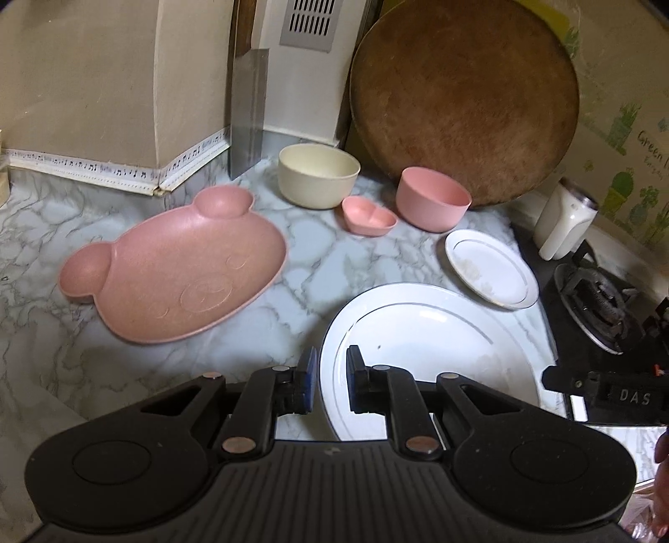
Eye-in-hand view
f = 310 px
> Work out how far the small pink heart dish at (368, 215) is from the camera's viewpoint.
426 millimeters
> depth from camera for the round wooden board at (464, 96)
374 millimeters
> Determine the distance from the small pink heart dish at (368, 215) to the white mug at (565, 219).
324 millimeters
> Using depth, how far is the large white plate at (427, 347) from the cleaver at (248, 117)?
390 millimeters
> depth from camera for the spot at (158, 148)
274 millimeters
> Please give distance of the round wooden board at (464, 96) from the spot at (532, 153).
155 millimeters
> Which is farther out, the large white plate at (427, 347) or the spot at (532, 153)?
The spot at (532, 153)
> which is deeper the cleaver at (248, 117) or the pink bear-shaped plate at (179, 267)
The cleaver
